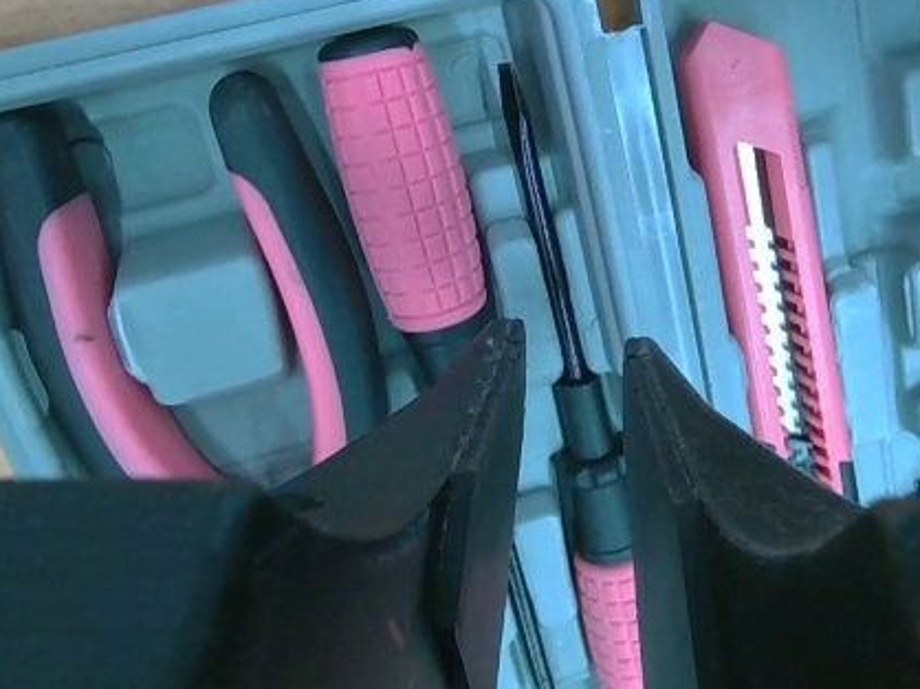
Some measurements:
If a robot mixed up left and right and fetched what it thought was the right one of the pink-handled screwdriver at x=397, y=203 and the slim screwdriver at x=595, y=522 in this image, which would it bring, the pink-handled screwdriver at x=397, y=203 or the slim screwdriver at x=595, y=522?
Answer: The pink-handled screwdriver.
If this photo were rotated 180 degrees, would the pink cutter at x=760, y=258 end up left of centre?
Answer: Yes.
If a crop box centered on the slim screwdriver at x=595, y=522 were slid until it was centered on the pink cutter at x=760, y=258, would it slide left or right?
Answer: Right.
